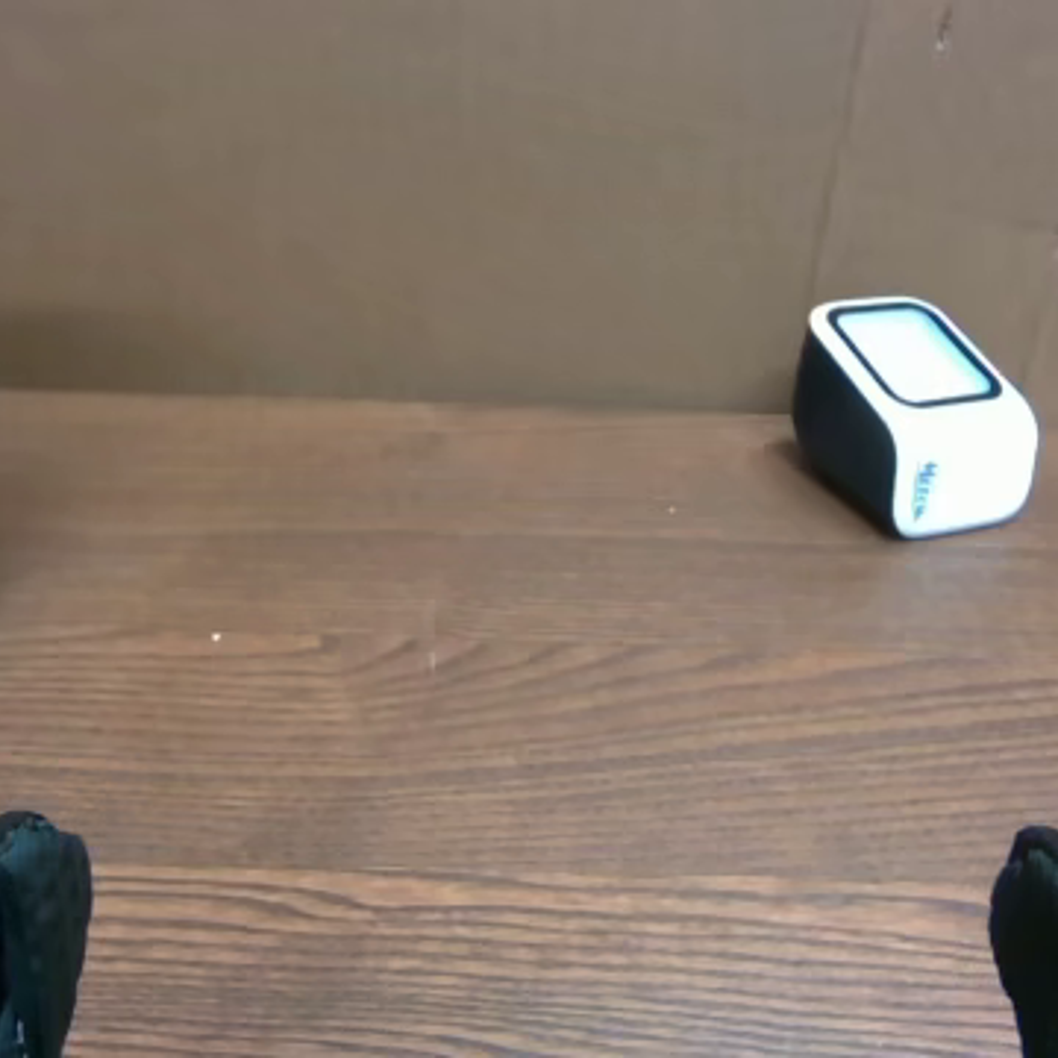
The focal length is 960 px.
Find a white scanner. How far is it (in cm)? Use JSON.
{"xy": [918, 415], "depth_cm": 46.8}
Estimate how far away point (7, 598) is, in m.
0.421
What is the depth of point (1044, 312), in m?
0.593
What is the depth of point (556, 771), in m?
0.341
